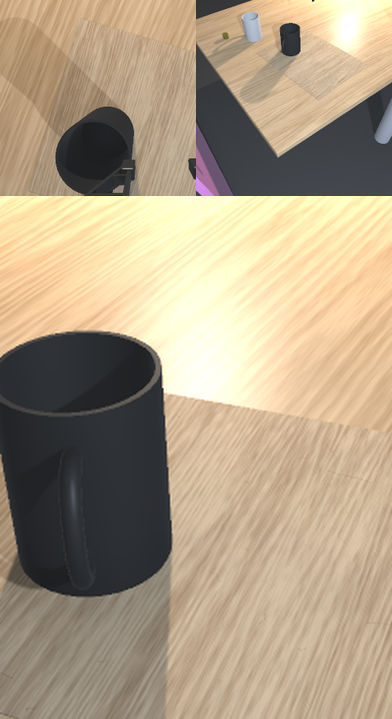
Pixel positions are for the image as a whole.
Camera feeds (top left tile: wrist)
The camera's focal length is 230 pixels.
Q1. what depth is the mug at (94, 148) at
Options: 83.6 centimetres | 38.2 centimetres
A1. 38.2 centimetres

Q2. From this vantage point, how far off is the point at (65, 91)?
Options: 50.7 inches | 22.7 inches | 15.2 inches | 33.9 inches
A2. 15.2 inches

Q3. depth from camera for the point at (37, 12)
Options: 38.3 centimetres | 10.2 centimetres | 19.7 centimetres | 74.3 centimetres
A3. 38.3 centimetres

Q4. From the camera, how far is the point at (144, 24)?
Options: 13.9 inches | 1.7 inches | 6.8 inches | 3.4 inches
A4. 13.9 inches

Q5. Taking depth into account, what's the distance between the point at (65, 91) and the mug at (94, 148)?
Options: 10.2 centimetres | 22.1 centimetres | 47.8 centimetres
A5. 10.2 centimetres

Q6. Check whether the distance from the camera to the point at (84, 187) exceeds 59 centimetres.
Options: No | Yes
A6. No

